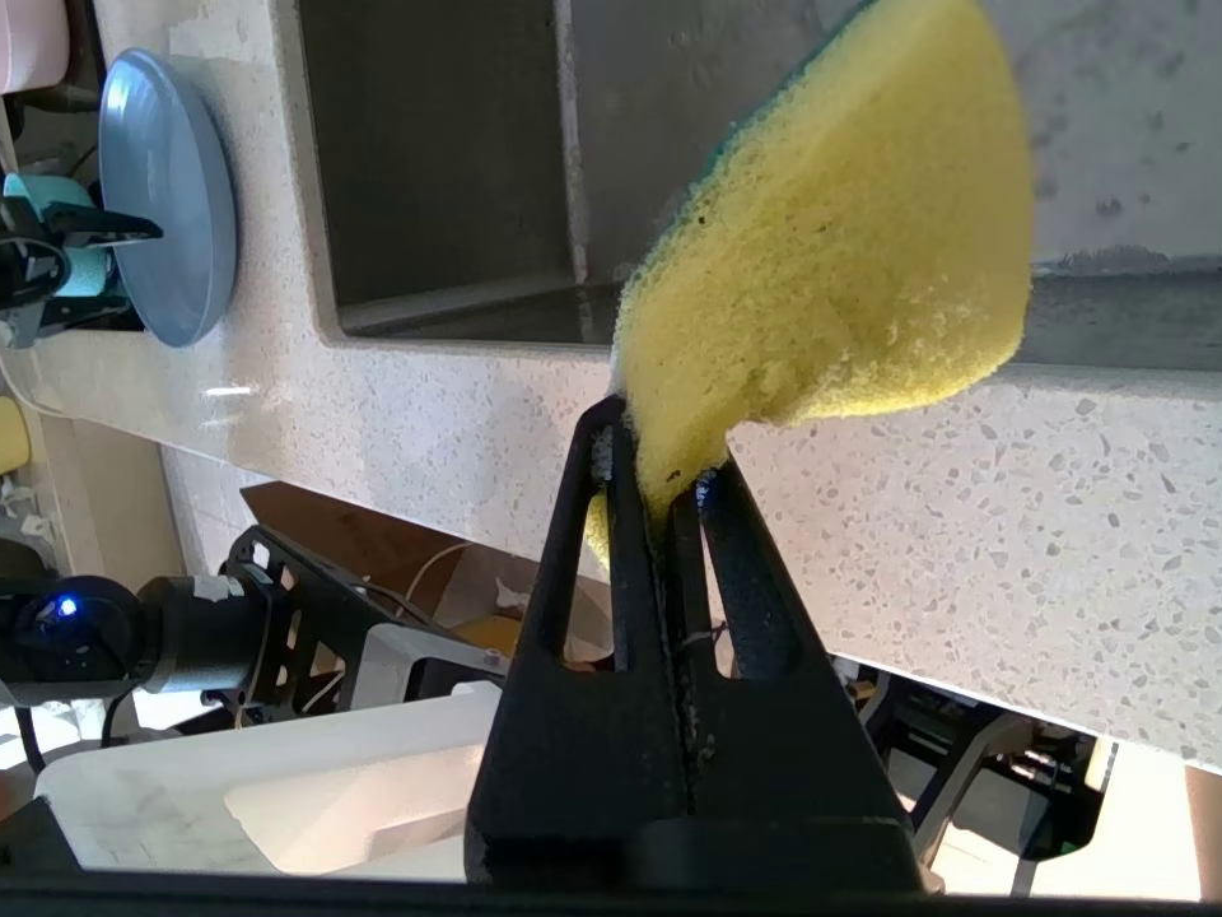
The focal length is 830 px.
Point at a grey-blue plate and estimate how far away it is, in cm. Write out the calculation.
Location: (166, 180)
Endpoints: (136, 49), (198, 339)
Apparent span = sqrt((198 - 136)**2 + (339 - 49)**2) = 297 px
True span ~ 19.2 cm
Distance = focal length * true span / apparent span = 830 * 19.2 / 297 = 53.7 cm
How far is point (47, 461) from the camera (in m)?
1.147
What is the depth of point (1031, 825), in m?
0.960
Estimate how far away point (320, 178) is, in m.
0.499
